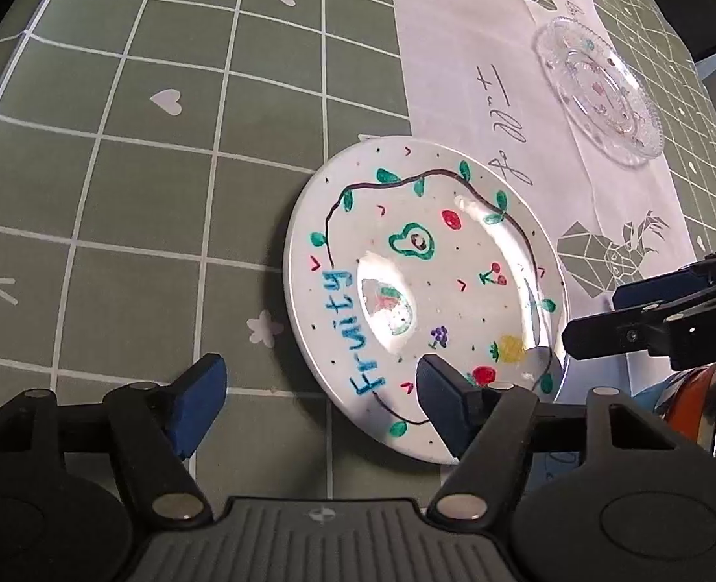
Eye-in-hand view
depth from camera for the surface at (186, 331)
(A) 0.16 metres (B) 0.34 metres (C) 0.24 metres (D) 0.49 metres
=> A
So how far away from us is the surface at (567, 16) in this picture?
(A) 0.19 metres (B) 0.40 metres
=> B
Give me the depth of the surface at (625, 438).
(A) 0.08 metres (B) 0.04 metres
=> A
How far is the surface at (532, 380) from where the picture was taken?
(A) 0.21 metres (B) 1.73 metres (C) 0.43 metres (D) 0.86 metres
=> A
